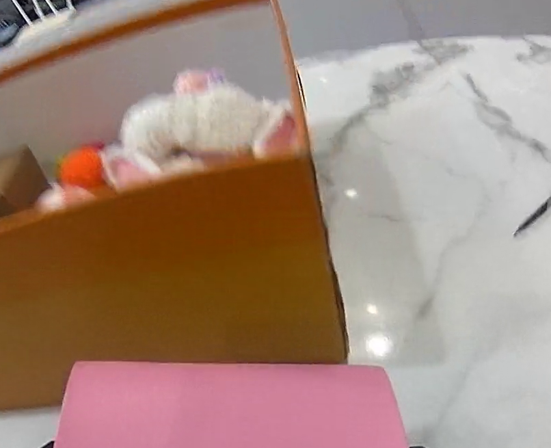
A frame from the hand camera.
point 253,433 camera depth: 4.4 in
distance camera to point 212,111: 8.7 in
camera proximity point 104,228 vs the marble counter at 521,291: Point 104,228
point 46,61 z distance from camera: 12.9 in
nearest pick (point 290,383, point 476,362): Point 290,383
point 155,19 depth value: 12.5 in
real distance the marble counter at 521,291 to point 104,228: 7.8 in
